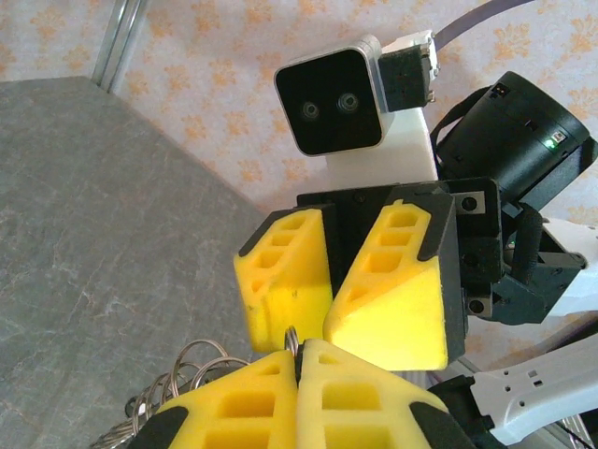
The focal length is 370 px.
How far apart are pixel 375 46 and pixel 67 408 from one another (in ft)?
1.201

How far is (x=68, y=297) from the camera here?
0.383 m

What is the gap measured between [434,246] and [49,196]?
0.495 m

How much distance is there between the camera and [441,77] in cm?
57.5

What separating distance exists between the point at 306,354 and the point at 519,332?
0.781 meters

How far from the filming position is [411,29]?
0.561 m

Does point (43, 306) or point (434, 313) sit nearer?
point (434, 313)

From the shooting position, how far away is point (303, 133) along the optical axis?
0.170 meters

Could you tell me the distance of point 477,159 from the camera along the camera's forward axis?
20.3cm

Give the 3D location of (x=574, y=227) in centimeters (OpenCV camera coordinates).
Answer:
(21.7, 0.2, 28.3)

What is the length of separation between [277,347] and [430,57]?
0.124m

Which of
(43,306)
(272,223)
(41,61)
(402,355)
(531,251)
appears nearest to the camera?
(402,355)

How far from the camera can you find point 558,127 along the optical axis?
0.183 m

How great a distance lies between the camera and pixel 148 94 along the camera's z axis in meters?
0.729

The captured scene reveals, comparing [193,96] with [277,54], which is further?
[193,96]

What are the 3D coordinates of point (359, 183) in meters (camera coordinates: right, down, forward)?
(0.032, -0.020, 0.180)

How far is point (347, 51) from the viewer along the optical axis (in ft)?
0.465
